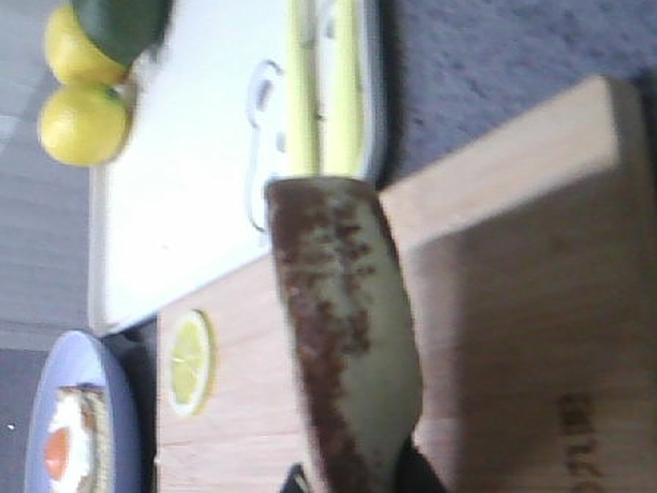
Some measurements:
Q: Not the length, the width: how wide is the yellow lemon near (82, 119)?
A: 6.9 centimeters.
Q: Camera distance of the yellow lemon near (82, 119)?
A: 54.8 centimeters.
